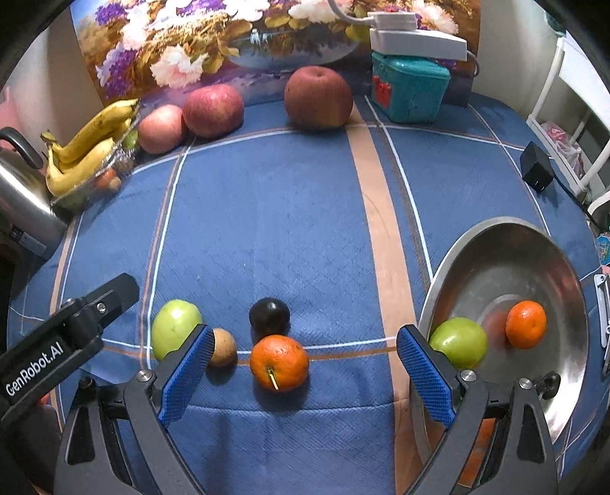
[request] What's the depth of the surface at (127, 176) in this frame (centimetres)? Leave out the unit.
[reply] 24.1
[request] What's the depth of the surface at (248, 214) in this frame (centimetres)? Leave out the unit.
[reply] 19.6
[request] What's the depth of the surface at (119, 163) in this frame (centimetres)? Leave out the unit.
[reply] 21.1
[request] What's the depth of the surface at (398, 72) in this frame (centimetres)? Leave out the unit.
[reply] 16.9
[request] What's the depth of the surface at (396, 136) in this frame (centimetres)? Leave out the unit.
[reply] 22.0
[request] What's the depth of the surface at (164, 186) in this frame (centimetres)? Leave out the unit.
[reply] 22.4
